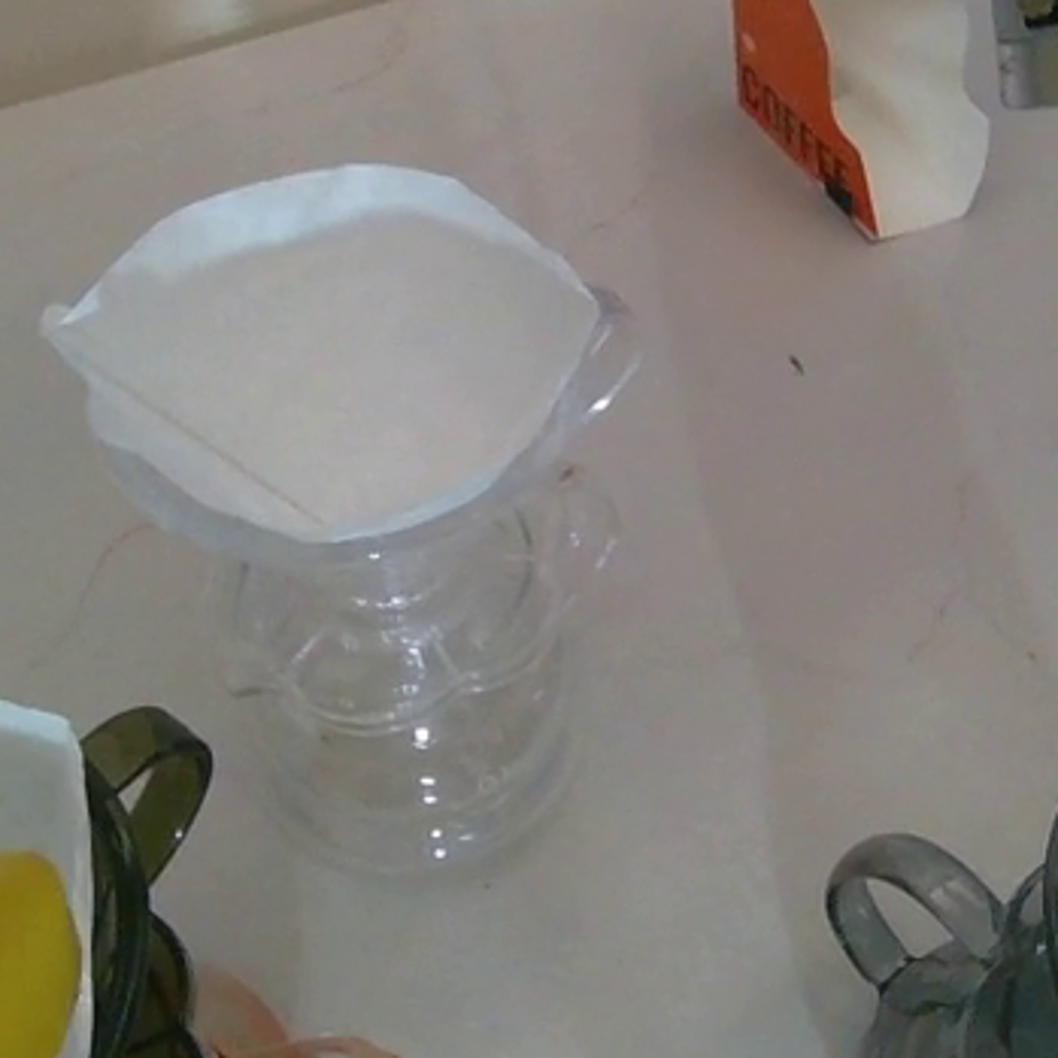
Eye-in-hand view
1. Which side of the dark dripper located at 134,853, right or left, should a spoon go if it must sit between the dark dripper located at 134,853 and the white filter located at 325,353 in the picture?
right
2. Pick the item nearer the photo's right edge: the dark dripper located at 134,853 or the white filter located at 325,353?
the white filter
